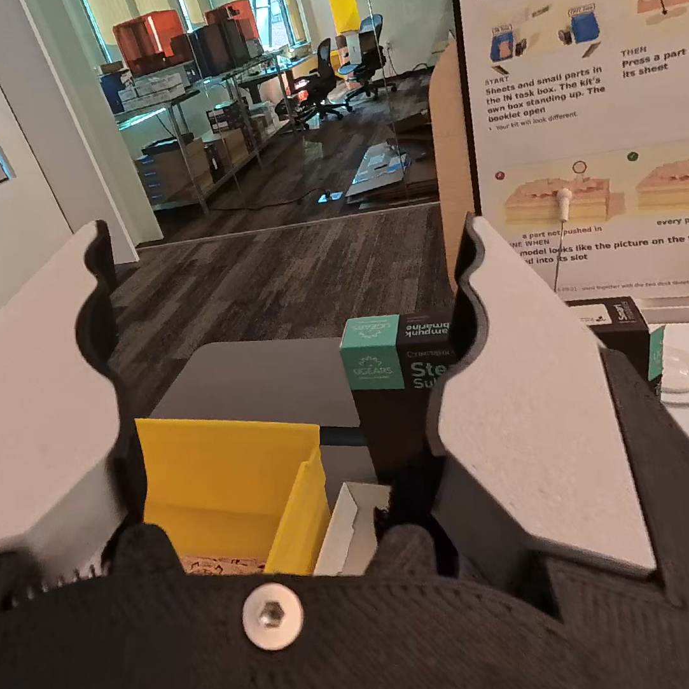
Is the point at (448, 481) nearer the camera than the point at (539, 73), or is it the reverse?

point at (448, 481)

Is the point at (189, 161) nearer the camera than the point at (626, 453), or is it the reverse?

point at (626, 453)

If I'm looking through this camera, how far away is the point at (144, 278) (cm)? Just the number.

297

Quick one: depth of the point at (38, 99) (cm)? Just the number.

265

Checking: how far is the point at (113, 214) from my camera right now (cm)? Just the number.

305

